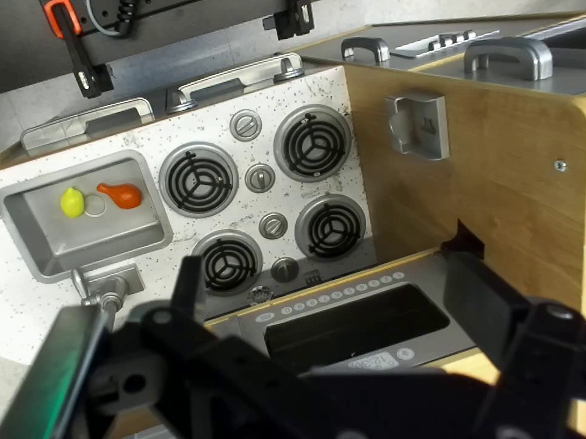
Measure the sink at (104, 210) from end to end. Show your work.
Real size ≈ 24.8 cm
Edge pixels: (13, 239), (159, 193)
Apparent size = √((159 − 13)² + (239 − 193)²) = 153 px
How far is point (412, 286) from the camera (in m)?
0.552
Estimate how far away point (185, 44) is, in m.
1.178
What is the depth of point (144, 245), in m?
0.798
